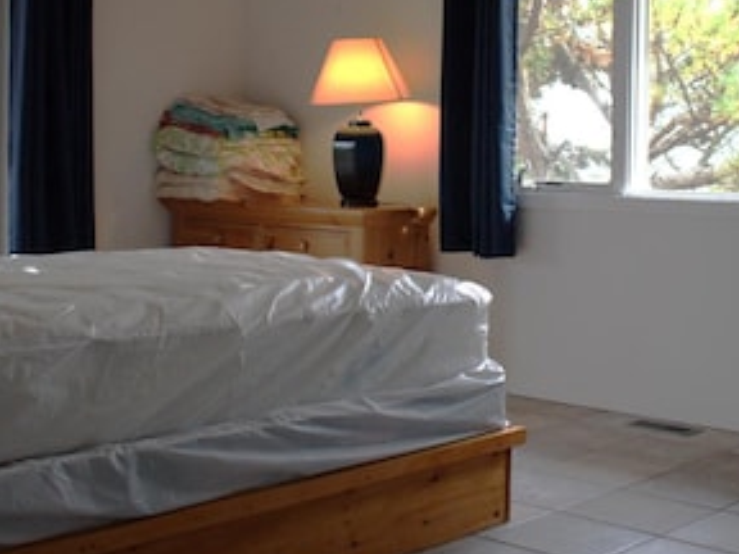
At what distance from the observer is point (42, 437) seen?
2.41 metres

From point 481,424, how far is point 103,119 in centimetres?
312

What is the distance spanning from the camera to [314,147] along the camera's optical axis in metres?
5.99

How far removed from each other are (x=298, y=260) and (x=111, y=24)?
2.73 meters

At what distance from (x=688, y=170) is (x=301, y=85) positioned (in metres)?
2.16

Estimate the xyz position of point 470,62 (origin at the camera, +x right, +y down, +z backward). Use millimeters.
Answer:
(428, -906, -5025)

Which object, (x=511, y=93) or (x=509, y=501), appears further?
(x=511, y=93)

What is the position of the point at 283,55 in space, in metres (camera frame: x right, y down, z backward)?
(-0.43, -1.13, -6.09)

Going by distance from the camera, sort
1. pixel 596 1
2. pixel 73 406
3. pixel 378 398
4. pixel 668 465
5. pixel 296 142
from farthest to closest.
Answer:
1. pixel 296 142
2. pixel 596 1
3. pixel 668 465
4. pixel 378 398
5. pixel 73 406

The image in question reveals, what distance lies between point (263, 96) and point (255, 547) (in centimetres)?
375

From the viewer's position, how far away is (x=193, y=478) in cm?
262

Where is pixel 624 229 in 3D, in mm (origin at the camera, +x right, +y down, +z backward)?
(1035, -191, -4815)

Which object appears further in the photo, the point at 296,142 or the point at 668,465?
the point at 296,142

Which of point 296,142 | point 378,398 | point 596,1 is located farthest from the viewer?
point 296,142

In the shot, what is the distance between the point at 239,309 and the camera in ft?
9.16

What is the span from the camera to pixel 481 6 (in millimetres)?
4919

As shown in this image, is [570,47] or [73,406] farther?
[570,47]

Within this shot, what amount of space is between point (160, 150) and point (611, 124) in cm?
225

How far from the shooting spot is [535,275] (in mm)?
5138

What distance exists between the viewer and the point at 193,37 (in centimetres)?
604

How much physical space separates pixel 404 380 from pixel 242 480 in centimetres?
57

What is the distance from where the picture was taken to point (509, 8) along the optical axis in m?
4.90

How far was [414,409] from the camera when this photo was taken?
3.08 metres
